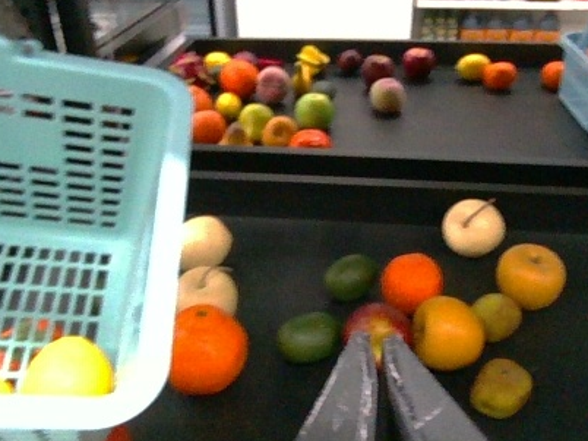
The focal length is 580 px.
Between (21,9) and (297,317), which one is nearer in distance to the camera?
(297,317)

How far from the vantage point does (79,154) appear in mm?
523

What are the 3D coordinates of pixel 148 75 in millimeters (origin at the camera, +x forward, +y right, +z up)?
(480, -118, 118)

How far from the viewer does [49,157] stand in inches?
20.68

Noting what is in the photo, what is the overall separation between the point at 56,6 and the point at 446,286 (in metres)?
0.745

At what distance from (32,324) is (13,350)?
27mm

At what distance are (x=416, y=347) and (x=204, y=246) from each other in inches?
13.57

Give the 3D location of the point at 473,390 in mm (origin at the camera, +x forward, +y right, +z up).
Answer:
(636, 199, -189)

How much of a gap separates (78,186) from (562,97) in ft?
4.363

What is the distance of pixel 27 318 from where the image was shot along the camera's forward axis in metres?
0.538

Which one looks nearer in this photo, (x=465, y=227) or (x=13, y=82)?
(x=13, y=82)

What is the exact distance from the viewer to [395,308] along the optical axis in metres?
0.774

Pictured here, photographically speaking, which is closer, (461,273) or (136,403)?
(136,403)

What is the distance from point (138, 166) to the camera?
0.529 meters

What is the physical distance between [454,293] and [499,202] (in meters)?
0.216

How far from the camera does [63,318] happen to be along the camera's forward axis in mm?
541

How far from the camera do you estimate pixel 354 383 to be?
82 mm

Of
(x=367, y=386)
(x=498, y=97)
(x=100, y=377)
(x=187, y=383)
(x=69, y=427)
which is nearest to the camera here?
(x=367, y=386)

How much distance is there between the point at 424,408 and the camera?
0.251ft

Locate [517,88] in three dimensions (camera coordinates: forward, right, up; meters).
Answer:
(1.590, 0.622, 0.367)

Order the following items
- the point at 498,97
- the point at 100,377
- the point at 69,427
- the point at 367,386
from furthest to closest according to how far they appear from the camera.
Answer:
the point at 498,97
the point at 100,377
the point at 69,427
the point at 367,386

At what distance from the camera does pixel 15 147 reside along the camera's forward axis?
1.697ft

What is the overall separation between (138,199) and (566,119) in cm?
119.6
